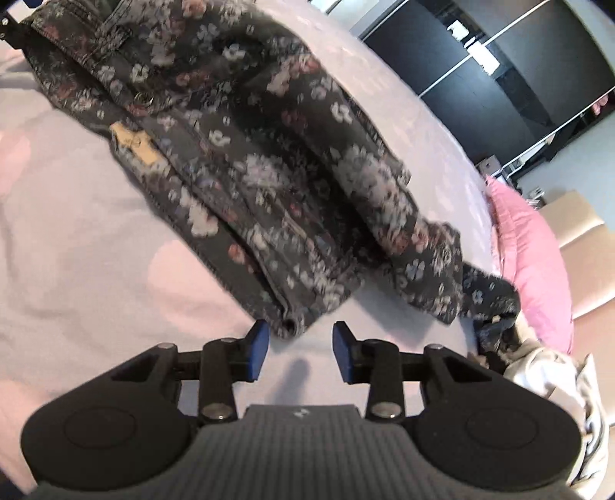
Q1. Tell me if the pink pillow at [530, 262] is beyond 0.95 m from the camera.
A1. No.

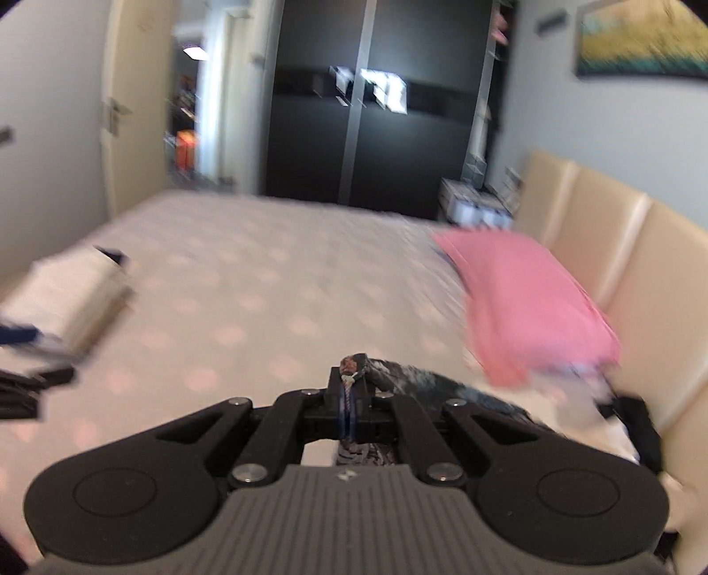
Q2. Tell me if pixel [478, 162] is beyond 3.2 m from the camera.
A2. No.

